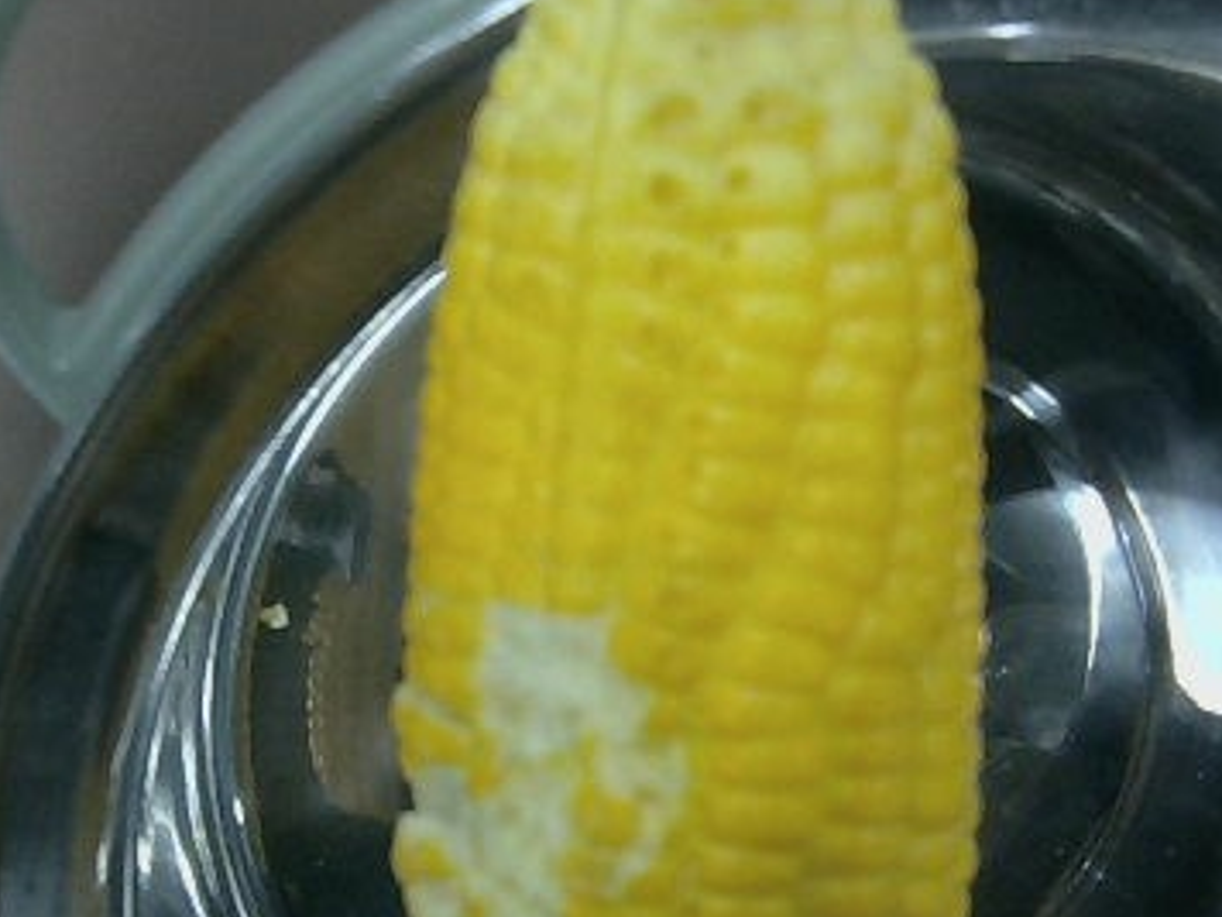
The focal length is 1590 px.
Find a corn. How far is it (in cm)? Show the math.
Pixel: (688, 705)
Edge pixels: (417, 506), (976, 506)
Apparent size = 976 - 417 = 559 px
True size ≈ 4.5 cm
Distance = focal length × true size / apparent size = 1590 × 4.5 / 559 = 12.8 cm
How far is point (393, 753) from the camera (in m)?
0.258
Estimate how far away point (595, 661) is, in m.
0.125
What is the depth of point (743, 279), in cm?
11.7
